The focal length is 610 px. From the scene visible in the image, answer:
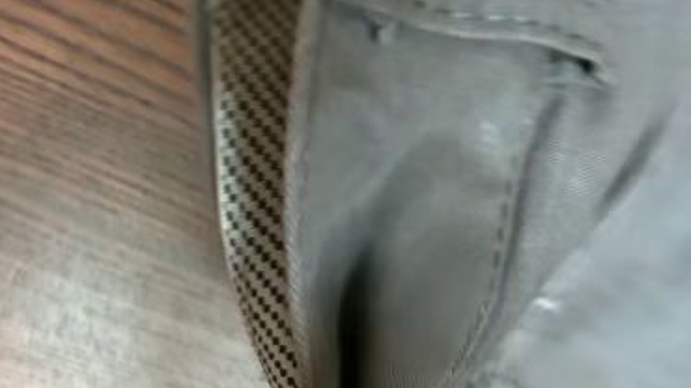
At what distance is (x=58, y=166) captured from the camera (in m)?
0.18

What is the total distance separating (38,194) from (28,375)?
66mm

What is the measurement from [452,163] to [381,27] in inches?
1.82

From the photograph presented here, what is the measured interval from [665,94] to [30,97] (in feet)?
0.62

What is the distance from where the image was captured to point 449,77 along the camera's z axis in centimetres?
18.3

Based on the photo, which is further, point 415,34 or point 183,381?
point 183,381

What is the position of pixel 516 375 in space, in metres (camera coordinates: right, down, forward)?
(0.064, 0.068, 0.222)

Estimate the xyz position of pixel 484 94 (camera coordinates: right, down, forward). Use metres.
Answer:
(0.042, -0.030, 0.186)

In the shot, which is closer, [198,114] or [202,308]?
[198,114]

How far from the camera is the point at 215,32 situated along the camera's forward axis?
0.549 ft

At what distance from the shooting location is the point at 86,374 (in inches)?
7.94

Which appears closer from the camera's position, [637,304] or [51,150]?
[51,150]

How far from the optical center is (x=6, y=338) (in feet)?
0.63

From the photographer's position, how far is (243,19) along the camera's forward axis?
0.549 ft

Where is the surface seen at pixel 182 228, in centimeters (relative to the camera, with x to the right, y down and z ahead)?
(-5.1, 1.1, 18.9)

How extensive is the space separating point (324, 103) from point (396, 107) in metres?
0.02

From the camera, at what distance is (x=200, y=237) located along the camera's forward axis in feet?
0.63

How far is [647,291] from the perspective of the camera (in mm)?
216

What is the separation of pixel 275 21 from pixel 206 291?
0.09 meters

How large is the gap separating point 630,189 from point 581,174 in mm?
20

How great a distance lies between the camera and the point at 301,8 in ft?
0.56
